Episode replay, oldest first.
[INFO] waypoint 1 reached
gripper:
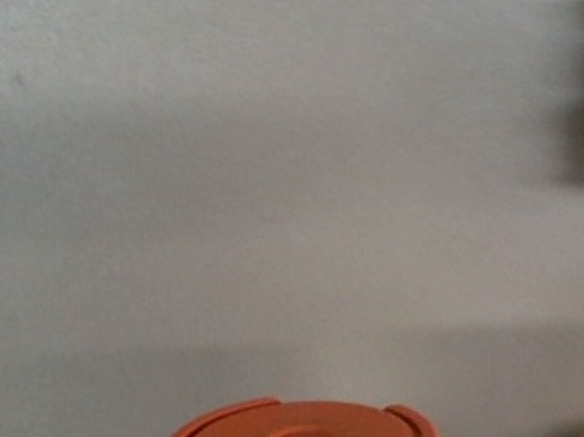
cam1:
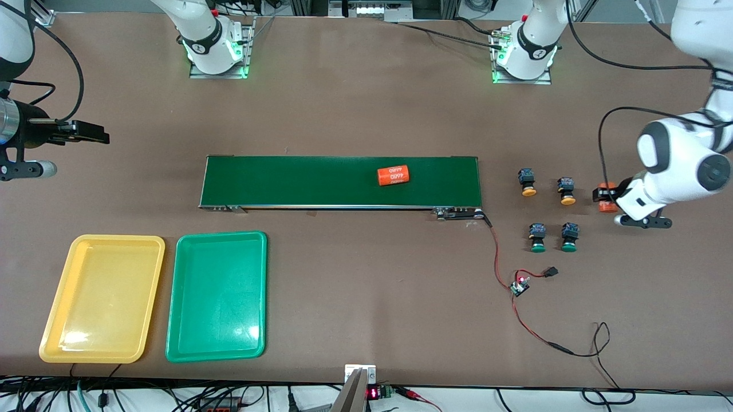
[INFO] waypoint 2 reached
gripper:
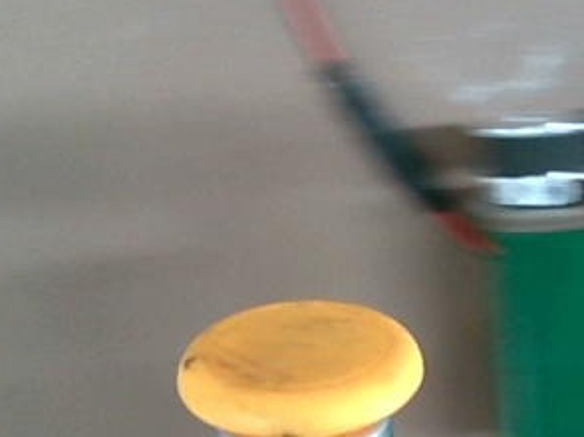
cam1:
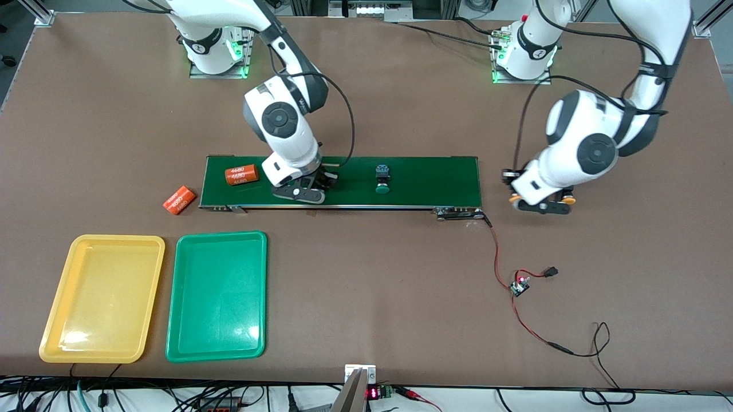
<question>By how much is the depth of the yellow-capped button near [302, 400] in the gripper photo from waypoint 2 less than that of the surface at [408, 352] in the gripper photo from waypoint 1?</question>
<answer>0.085 m</answer>
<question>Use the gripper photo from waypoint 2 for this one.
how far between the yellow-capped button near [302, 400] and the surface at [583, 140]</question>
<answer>0.116 m</answer>
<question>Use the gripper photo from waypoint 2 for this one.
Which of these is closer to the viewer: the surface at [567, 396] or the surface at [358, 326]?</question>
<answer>the surface at [358, 326]</answer>
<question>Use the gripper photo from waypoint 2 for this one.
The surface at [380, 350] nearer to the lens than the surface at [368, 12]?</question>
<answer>yep</answer>
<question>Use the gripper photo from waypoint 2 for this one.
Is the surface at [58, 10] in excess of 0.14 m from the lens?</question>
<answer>yep</answer>
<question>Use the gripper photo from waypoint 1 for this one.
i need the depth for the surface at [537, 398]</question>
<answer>0.196 m</answer>
